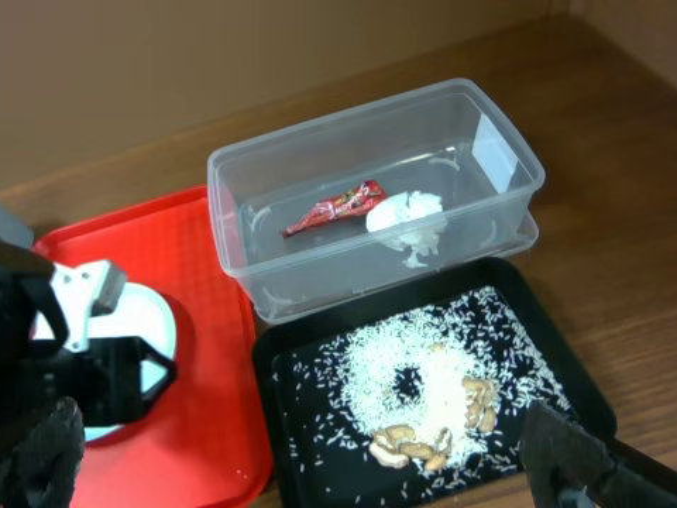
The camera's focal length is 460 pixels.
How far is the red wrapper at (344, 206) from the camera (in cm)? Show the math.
Real size ~ 13.0 cm
Opposite edges: (283, 234), (382, 190)
Size in pixels = sqrt((382 - 283)**2 + (234 - 190)**2) = 108 px
Depth = focal length * real size / size in pixels = 460 * 13.0 / 108 = 55.4 cm
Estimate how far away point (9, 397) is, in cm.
28.1
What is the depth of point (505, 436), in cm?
38.8
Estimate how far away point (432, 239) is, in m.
0.445
